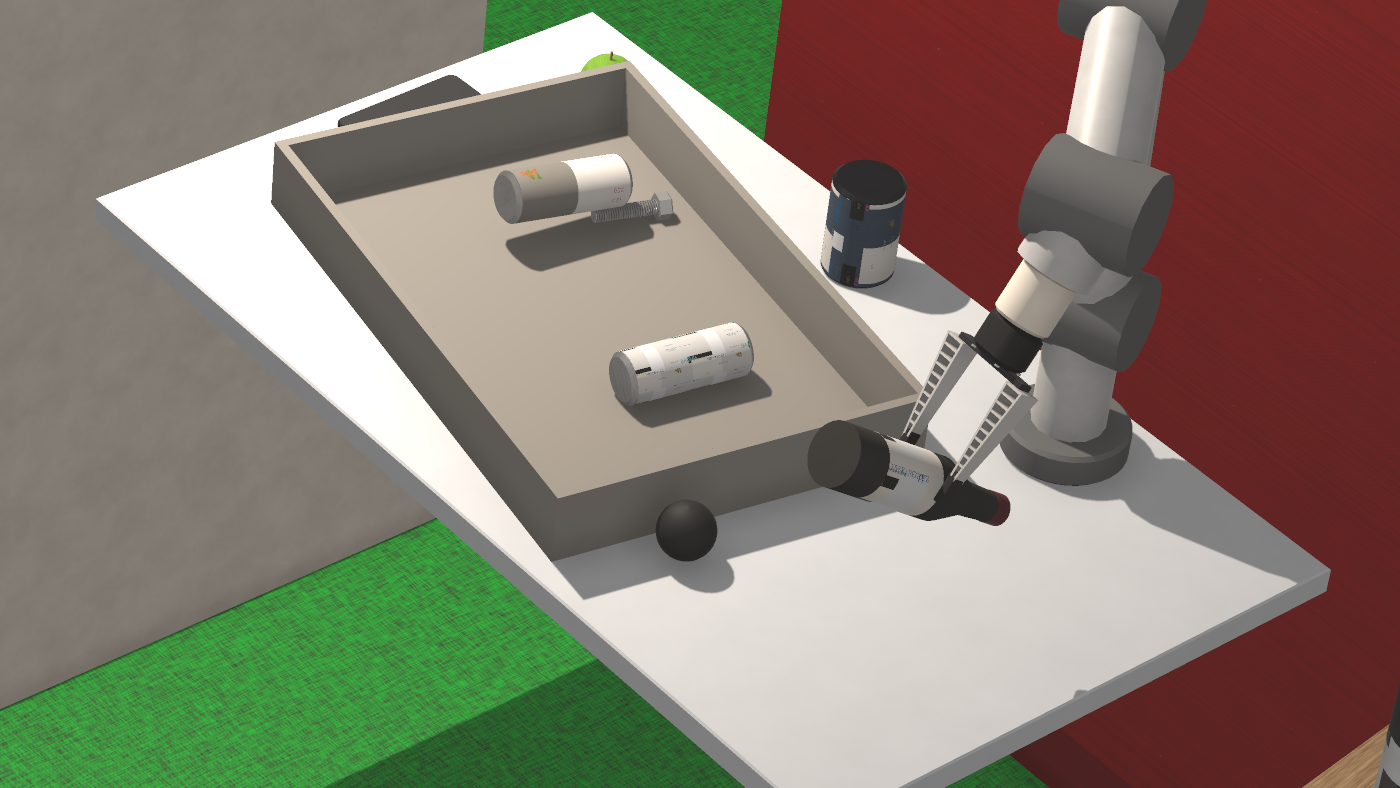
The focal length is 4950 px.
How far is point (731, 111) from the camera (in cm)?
659.7
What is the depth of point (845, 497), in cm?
464.3
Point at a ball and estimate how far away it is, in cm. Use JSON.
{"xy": [686, 530], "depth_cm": 450.8}
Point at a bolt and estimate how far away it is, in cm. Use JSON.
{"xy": [638, 209], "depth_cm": 494.4}
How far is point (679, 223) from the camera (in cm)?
496.0
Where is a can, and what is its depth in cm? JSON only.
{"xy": [681, 363], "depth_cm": 470.3}
